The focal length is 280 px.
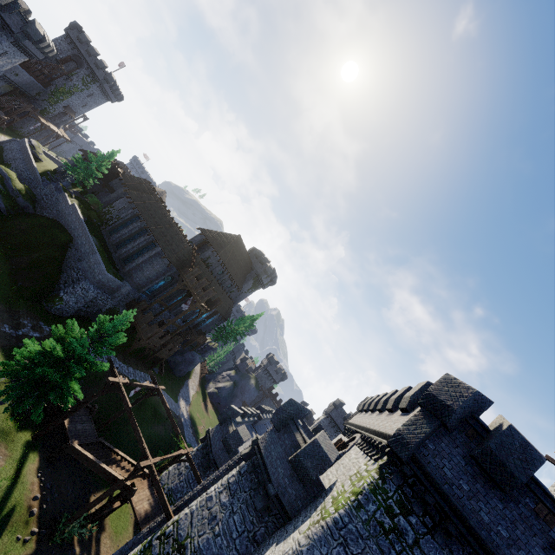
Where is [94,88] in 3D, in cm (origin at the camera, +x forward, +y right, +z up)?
(6106, -4036, 4169)

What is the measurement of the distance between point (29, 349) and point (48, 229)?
24.3 m

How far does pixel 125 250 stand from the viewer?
37.7 metres

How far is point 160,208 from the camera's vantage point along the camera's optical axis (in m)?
42.4

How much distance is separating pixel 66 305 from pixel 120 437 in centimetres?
1493

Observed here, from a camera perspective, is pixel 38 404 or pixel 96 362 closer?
pixel 38 404

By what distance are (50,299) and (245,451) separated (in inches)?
1032

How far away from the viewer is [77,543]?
61.0 ft

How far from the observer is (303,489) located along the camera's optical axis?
13.8 m

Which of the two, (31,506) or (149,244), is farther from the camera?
(149,244)

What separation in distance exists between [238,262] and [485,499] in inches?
1922

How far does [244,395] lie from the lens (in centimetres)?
6719

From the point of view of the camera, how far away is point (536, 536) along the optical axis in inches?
355

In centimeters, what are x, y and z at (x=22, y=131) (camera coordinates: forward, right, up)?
(5869, -5401, 3090)

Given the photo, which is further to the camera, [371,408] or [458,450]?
[371,408]

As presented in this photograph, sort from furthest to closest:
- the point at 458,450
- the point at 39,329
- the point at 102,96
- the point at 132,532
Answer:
the point at 102,96 > the point at 39,329 > the point at 132,532 > the point at 458,450

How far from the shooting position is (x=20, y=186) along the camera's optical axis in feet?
118

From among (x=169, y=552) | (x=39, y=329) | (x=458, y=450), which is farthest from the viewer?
(x=39, y=329)

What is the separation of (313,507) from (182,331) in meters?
43.6

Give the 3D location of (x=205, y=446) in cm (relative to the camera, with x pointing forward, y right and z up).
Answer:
(2720, -701, -1653)

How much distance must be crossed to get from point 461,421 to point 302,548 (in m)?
7.52

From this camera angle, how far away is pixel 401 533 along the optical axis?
32.1 feet

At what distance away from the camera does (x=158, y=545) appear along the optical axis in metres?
15.0
